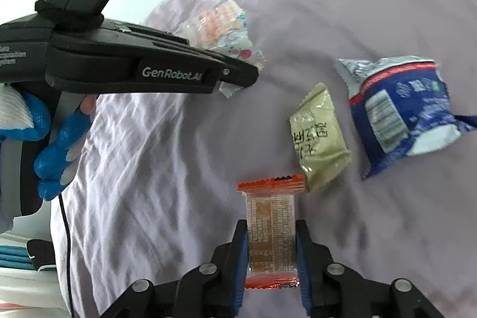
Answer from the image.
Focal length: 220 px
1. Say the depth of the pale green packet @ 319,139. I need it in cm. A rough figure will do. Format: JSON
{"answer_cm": 11}
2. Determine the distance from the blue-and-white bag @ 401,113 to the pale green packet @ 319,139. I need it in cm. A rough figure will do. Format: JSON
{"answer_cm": 5}
